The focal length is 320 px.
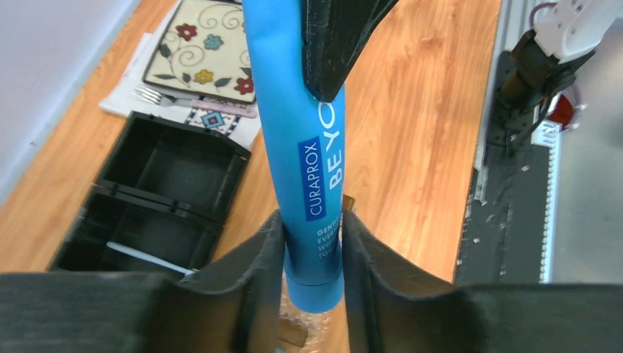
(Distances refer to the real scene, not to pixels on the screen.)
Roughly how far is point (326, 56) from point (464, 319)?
73 mm

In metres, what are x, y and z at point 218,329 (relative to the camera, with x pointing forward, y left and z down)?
(0.049, 0.015, 0.023)

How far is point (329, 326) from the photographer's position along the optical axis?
0.44 metres

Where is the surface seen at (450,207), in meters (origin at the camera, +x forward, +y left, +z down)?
(0.496, -0.209, 0.044)

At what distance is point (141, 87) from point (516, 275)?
68.5 cm

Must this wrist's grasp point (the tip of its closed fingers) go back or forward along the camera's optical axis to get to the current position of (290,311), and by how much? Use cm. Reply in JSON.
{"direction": "forward", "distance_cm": 24.5}

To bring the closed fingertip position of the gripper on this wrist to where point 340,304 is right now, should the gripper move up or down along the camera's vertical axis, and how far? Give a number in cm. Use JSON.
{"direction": "down", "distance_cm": 16.0}

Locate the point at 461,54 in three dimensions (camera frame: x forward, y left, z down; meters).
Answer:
(0.595, -0.271, -0.235)

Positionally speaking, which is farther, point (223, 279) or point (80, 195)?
point (80, 195)

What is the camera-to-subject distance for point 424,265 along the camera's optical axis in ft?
1.53

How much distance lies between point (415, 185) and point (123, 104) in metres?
0.52

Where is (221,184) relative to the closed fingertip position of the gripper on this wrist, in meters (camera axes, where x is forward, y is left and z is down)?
(0.315, 0.139, -0.011)

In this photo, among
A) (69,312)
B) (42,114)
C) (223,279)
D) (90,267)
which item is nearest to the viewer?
(69,312)

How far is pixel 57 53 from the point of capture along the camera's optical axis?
546mm

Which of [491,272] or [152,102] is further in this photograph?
[152,102]

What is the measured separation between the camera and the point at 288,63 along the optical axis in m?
0.09

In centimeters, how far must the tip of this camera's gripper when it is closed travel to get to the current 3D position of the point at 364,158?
38.8

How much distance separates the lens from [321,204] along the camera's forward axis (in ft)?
0.38

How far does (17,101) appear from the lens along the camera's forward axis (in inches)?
20.05

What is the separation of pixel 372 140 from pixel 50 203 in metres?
0.53

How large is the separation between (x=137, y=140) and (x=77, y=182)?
0.14 m

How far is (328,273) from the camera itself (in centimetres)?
14.1

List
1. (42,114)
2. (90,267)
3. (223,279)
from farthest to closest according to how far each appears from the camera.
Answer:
(42,114) → (90,267) → (223,279)

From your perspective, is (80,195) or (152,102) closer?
(80,195)

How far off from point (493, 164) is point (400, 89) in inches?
7.94

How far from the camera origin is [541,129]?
0.54 metres

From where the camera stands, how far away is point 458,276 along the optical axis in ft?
1.51
